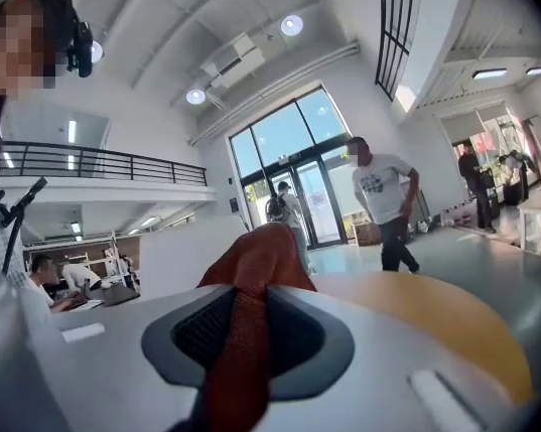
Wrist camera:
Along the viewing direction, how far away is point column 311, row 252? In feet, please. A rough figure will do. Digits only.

13

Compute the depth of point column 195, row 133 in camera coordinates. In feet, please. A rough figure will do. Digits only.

16

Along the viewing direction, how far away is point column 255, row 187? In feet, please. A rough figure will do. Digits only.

15

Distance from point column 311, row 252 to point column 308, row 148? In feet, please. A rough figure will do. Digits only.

9

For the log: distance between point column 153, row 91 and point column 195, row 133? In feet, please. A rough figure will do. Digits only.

7

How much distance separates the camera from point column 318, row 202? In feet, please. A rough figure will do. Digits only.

13

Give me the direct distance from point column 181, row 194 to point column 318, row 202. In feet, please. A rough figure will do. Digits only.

12

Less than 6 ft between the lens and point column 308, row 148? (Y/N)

N

